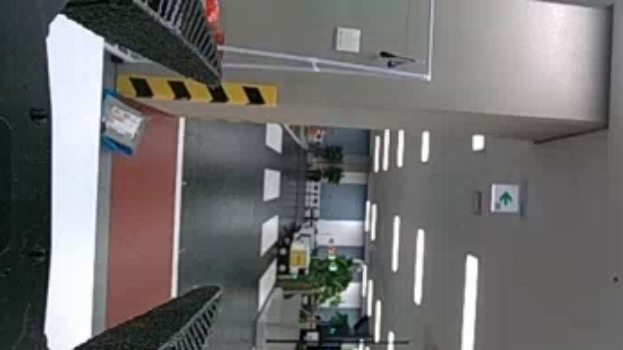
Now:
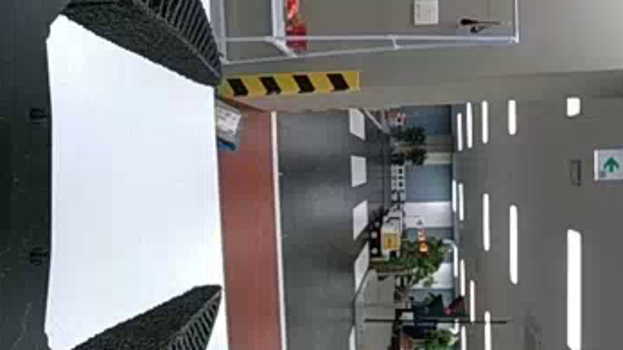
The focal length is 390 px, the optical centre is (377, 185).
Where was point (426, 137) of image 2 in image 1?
[344, 156]
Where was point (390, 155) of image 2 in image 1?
[306, 171]
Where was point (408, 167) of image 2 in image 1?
[324, 185]
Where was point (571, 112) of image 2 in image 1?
[476, 147]
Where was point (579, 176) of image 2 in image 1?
[479, 206]
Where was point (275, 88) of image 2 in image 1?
[185, 94]
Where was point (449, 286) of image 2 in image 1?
[356, 305]
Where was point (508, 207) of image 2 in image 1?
[416, 230]
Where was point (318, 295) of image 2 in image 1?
[216, 314]
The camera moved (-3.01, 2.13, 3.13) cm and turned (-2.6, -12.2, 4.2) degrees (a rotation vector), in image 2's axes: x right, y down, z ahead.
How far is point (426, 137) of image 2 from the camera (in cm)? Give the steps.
In image 1: (344, 156)
Lens distortion: small
Without the rotation = (344, 156) rotated by (2.6, 12.2, -4.2) degrees = (425, 137)
Disparity in x = 425 - 426 = -1 px, too small to triangulate
Depth by eye ≈ 1147.3 cm
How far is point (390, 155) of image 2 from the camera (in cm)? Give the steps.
In image 1: (306, 171)
Lens distortion: small
Without the rotation = (306, 171) rotated by (2.6, 12.2, -4.2) degrees = (388, 156)
Disparity in x = 388 - 390 = -2 px, too small to triangulate
Depth by eye ≈ 1198.5 cm
